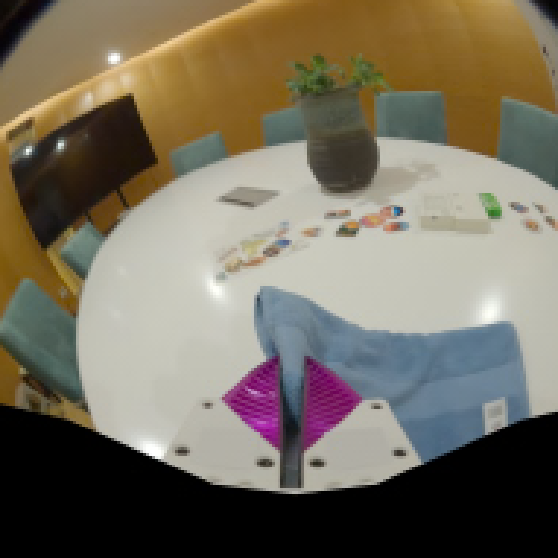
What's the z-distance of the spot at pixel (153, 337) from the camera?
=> roughly 457mm
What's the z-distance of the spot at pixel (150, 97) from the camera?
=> roughly 2621mm
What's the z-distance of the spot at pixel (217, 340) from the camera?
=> roughly 400mm
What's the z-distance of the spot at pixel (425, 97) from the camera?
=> roughly 966mm
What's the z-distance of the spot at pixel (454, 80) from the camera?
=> roughly 1340mm
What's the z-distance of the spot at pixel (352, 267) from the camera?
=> roughly 428mm
